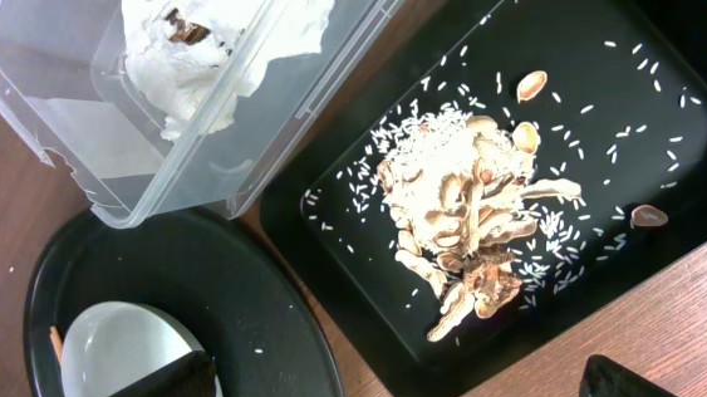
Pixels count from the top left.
Q1. I want to know how far the black tray at (545, 35) is from the camera. Report lengths in millimeters. Number only.
A1. 245

Q2. How far laterally do the gripper fingers have to travel to be aligned with the black tray at (545, 35), in millimeters? Number only. Use signs: + is right.
A2. 89

